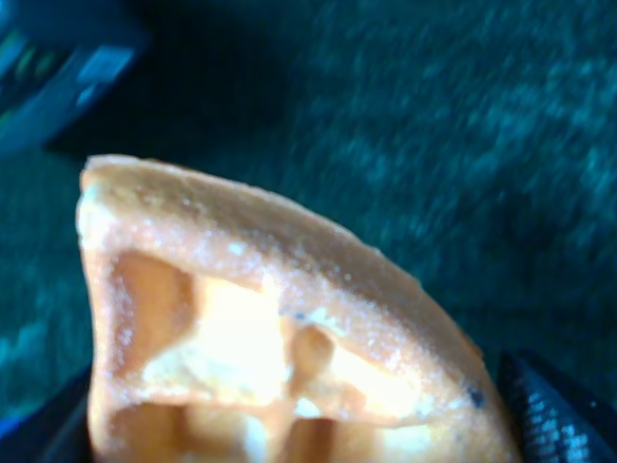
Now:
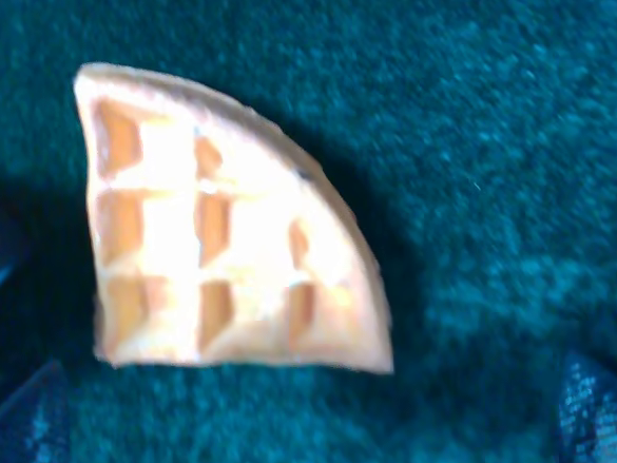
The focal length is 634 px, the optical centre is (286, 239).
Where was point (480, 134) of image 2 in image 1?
out of view
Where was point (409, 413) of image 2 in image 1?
[465, 213]
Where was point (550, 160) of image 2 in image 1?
out of view
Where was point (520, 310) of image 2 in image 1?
[571, 116]
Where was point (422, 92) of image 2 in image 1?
out of view
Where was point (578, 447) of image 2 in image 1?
on the gripper
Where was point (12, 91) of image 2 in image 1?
out of view
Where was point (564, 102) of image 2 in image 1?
out of view
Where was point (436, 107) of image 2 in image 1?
out of view
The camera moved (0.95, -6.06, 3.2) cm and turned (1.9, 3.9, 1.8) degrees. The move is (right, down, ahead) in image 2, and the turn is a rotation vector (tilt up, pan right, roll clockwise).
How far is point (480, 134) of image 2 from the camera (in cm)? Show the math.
Same point in image 1: out of view, so can't triangulate
Depth by eye ≈ 18.5 cm
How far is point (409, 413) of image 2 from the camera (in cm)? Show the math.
Same point in image 1: (465, 213)
Lens distortion: small
With the camera's turn undone = (465, 213) rotated by (-1.9, -3.9, -1.8) degrees = (419, 229)
Shift in y = 229 - 413 = -184 px
Pixels from centre = 229 - 239 = -10 px
Depth = (focal length · move down - pixels from centre · move ahead) / shift = (634 · (-6.06) - (-10) · 3.2) / (-184) = (-3842.04 - (-32)) / (-184) = -3810.04 / (-184) = 20.7 cm
